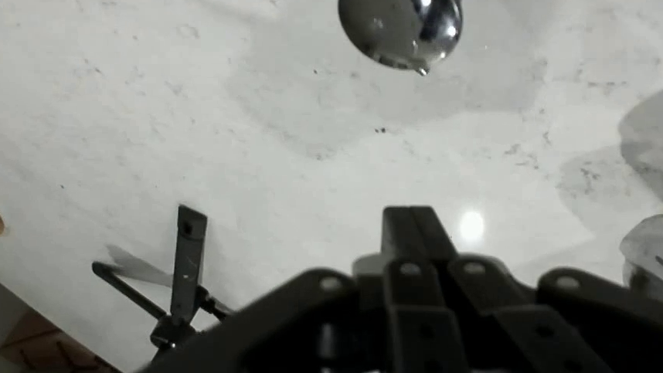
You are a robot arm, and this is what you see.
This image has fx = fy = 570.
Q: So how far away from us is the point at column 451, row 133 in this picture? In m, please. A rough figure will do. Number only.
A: 0.31
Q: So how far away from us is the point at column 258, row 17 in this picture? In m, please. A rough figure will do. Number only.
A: 0.30
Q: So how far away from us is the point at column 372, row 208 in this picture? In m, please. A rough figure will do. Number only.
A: 0.39
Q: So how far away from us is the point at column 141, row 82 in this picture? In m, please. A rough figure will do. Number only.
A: 0.38
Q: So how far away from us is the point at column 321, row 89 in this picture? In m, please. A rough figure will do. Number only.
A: 0.32
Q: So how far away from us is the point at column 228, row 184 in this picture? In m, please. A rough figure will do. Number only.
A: 0.44
